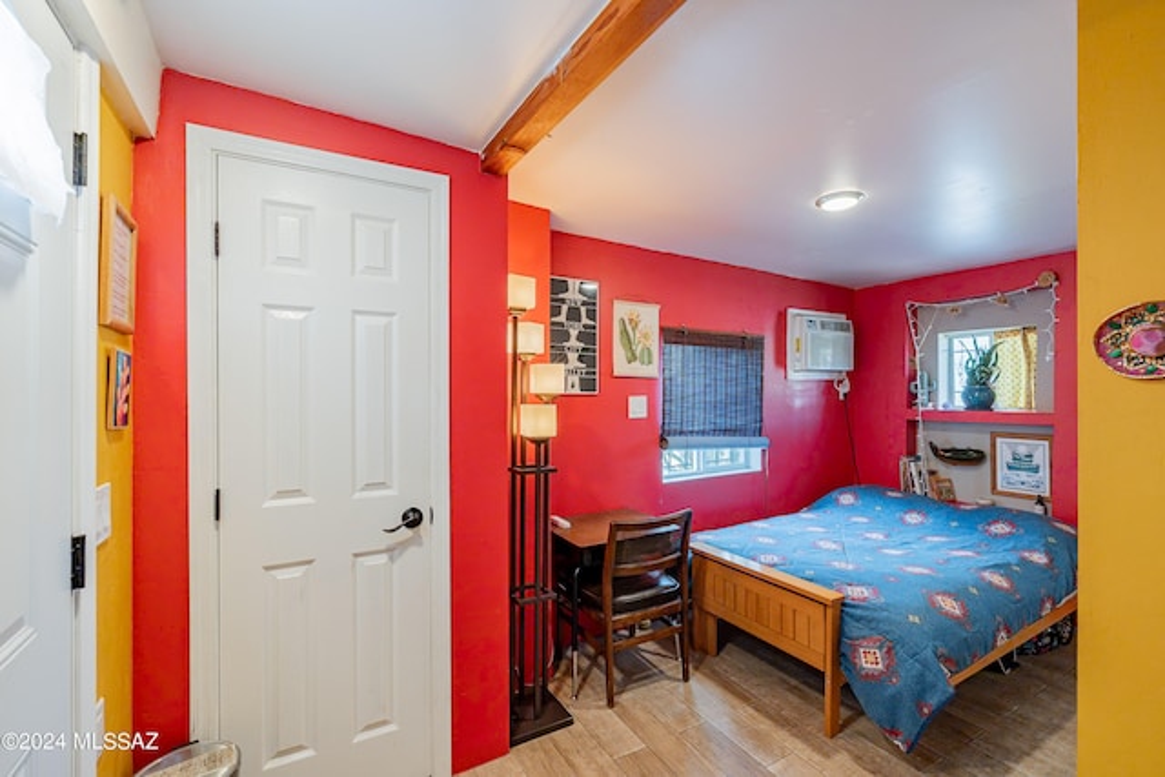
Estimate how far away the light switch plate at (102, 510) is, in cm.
115.9
